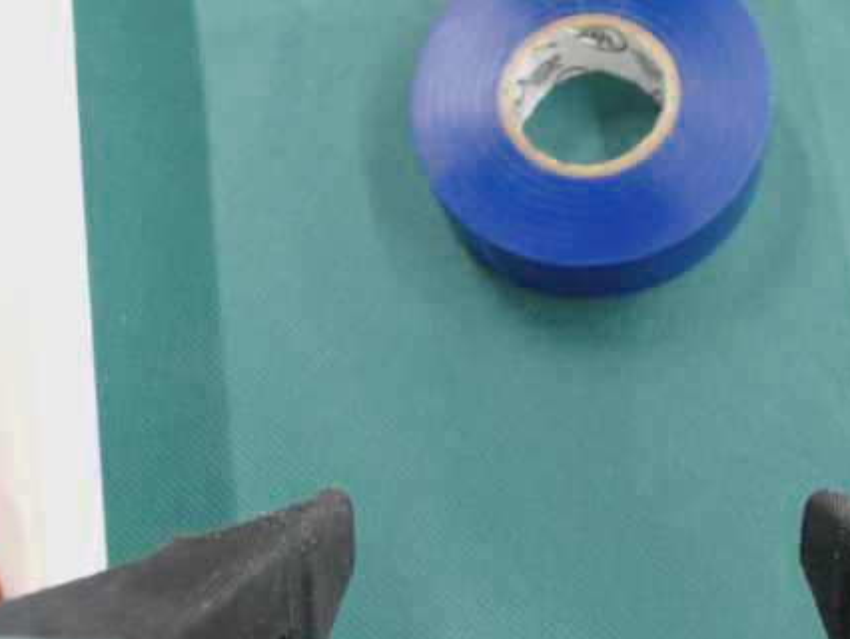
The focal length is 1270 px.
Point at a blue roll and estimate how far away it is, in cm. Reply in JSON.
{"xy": [621, 224], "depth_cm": 24.8}
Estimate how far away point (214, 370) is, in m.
0.27
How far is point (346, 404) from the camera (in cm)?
26.2
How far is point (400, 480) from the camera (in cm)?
25.7
